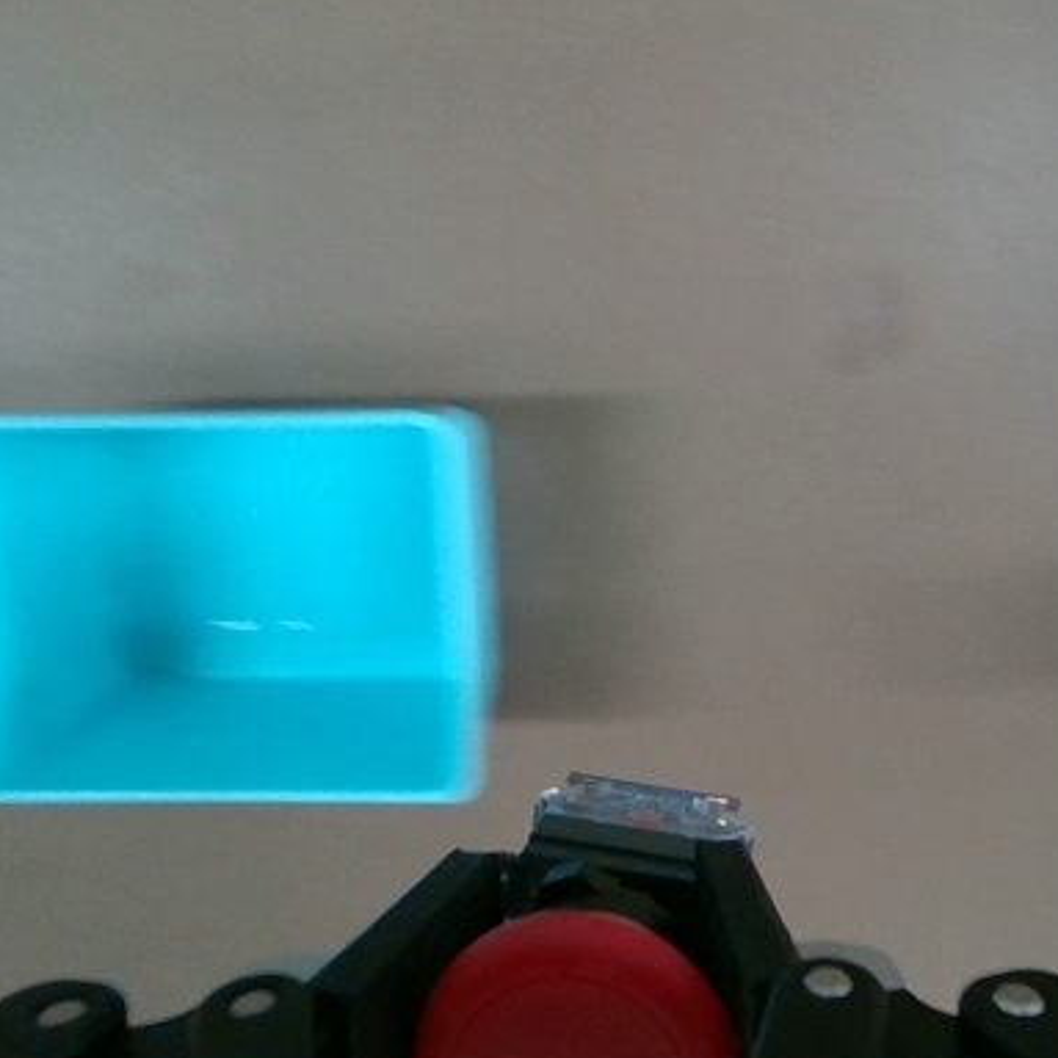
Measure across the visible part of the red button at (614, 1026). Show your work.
Real span ≈ 3.5 cm
Opposite edges: (421, 1026), (730, 1026)
Span in the image = 730 - 421 = 309 px
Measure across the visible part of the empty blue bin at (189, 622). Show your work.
Real span ≈ 12.3 cm
Opposite edges: (194, 415), (194, 799)
Span in the image = 799 - 415 = 384 px
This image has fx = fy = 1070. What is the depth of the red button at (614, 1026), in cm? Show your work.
Depth = focal length × real span / span in the image = 1070 × 3.5 / 309 = 12.1 cm
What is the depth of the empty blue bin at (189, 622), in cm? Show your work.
Depth = focal length × real span / span in the image = 1070 × 12.3 / 384 = 34.3 cm
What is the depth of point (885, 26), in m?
0.321
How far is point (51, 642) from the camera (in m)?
0.319
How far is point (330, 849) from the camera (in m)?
0.379
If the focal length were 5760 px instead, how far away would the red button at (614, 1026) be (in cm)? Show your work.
Depth = focal length × real span / span in the image = 5760 × 3.5 / 309 = 65.2 cm
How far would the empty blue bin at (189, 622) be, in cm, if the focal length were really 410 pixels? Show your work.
Depth = focal length × real span / span in the image = 410 × 12.3 / 384 = 13.1 cm
